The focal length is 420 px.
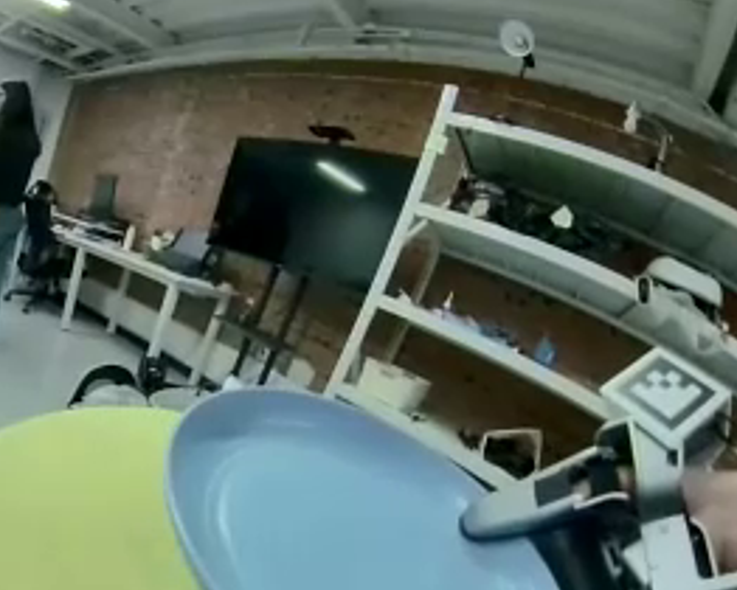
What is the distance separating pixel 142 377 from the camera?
2.054 m

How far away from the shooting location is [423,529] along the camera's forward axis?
0.274 m

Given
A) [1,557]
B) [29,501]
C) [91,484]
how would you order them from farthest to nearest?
[91,484]
[29,501]
[1,557]

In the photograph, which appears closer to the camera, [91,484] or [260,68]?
[91,484]

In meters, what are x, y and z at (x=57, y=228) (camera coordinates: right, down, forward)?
(-2.392, -0.701, 2.907)

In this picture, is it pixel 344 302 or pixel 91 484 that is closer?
pixel 91 484

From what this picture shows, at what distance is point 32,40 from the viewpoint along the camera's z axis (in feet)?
11.489

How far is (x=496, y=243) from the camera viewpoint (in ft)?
6.074

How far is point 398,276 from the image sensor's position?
100.33 inches

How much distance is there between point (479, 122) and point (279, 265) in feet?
3.871

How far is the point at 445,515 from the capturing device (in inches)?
11.65

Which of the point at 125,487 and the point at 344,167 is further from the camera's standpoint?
the point at 344,167

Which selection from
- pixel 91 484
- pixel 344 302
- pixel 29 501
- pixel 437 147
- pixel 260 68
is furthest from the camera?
pixel 260 68

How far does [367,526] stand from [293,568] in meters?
0.072

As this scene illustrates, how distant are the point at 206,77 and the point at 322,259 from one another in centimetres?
228.6

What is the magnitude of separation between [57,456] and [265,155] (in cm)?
245.3

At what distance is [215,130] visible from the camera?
3.313m

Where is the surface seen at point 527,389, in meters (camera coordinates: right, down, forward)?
(0.808, 0.429, 2.251)

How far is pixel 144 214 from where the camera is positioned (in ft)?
11.330

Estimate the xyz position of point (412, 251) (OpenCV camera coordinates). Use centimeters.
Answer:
(23.8, -23.8, 255.4)

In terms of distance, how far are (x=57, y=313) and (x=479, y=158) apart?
3336mm

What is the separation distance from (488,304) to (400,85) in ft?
4.730

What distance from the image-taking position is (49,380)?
5.824 feet
